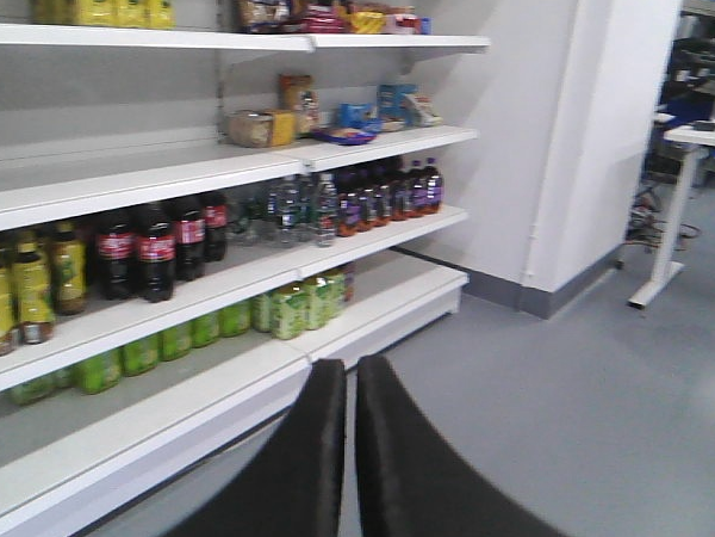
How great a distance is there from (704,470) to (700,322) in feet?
3.309

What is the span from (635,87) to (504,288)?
96.1cm

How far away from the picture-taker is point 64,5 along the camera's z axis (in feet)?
3.659

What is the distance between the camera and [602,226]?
261.3 centimetres

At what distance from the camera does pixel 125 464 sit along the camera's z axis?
4.098 ft

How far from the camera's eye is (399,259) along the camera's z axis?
2.403 metres

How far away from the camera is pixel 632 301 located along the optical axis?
2.529 m

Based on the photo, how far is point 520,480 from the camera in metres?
1.493

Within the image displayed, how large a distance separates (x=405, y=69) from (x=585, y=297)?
1.236 m

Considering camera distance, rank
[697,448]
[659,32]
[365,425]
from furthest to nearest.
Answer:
1. [659,32]
2. [697,448]
3. [365,425]

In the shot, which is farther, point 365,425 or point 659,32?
point 659,32

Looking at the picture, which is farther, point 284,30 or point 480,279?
point 480,279

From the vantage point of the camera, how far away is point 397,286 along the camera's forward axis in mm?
2141

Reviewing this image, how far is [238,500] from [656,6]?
2.728 metres

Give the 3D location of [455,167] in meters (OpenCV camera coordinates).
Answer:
(0.405, -0.418, 2.444)

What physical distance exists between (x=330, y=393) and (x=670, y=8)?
113.97 inches

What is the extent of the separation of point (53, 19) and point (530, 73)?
1.607 metres

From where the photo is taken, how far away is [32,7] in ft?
3.878

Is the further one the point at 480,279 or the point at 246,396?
the point at 480,279

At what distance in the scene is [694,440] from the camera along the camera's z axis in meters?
1.687

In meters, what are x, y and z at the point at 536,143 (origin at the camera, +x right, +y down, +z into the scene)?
(0.668, -0.467, 2.215)

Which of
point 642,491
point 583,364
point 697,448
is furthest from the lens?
point 583,364

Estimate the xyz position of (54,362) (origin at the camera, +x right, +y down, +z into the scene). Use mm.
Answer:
(-581, 179, 1133)
